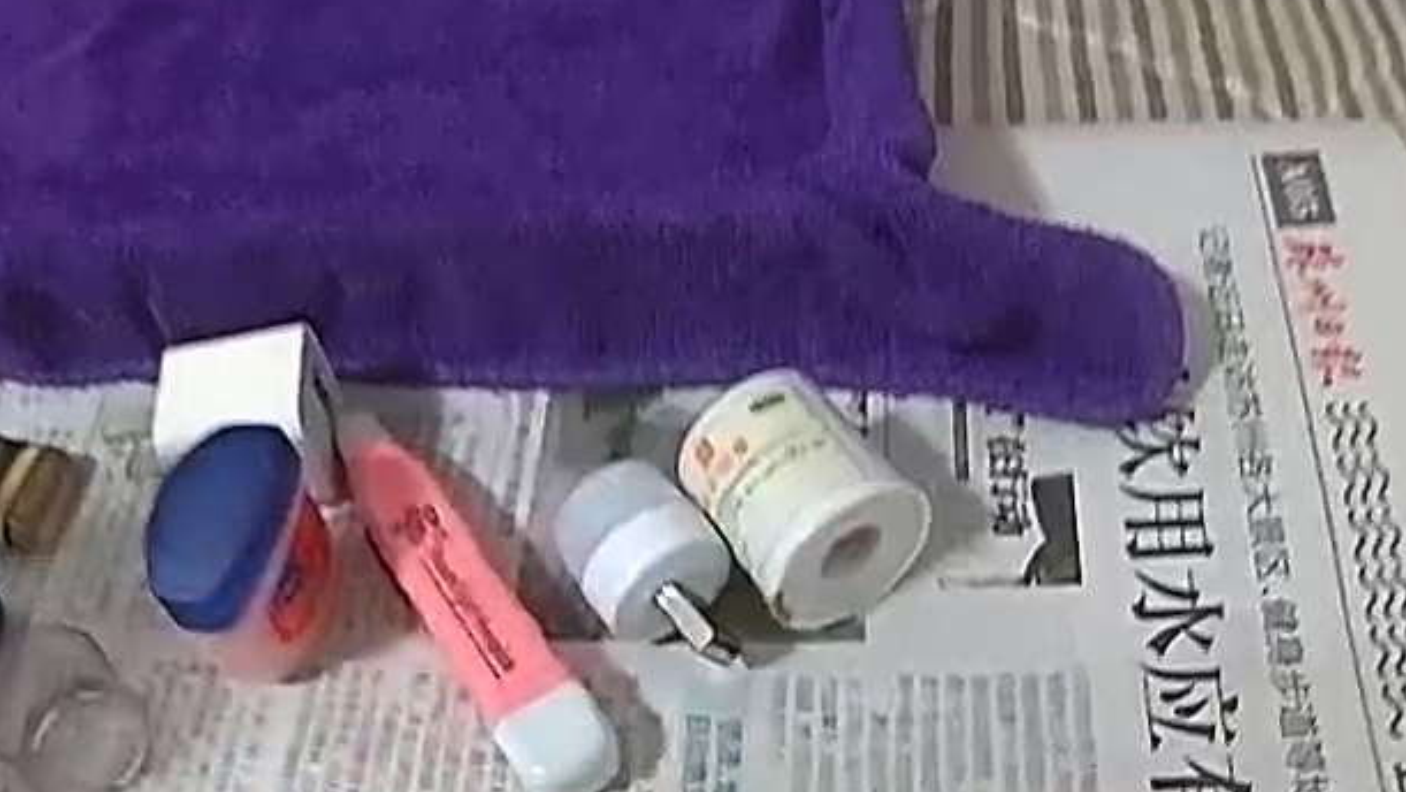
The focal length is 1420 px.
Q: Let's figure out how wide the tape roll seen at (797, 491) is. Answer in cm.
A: roughly 2.7 cm
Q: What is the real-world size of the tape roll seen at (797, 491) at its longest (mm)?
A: roughly 42 mm
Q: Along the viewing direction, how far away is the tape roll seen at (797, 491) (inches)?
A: roughly 8.5 in
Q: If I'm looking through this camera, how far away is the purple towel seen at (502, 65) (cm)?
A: roughly 31.9 cm
